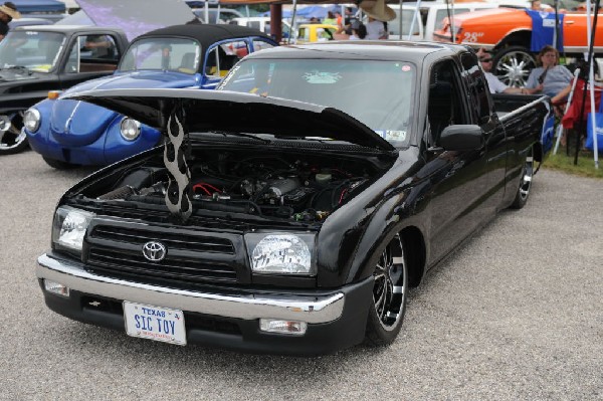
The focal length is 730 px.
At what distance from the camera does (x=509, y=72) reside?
13258mm

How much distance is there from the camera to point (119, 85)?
26.4 feet

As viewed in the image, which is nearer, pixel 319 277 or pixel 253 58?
pixel 319 277

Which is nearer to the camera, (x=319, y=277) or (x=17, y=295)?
(x=319, y=277)

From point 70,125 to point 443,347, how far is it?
521cm

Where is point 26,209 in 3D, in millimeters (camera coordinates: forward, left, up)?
(6820, 2556, -84)

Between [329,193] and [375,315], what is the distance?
72cm

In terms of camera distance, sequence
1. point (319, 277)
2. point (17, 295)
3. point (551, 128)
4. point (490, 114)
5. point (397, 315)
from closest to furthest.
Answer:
point (319, 277), point (397, 315), point (17, 295), point (490, 114), point (551, 128)

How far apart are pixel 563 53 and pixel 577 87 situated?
3.62 m

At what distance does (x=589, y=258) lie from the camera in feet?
17.9

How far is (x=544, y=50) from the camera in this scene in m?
10.5

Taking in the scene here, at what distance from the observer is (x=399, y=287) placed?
12.9ft

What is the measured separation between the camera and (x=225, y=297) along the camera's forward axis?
319 centimetres

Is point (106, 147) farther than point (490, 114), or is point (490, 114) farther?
point (106, 147)

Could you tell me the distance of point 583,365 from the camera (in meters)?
3.66

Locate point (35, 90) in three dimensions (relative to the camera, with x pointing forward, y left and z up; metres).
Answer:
(9.31, 3.38, 1.39)

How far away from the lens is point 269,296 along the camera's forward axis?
3184mm

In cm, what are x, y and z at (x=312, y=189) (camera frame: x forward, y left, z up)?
(402, -6, 6)

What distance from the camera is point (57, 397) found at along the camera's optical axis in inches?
131

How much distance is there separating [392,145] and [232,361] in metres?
1.50

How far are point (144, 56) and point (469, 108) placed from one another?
5137 mm

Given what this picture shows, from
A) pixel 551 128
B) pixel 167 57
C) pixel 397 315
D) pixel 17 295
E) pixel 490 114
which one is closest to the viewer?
pixel 397 315

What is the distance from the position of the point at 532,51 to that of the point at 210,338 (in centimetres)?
1139
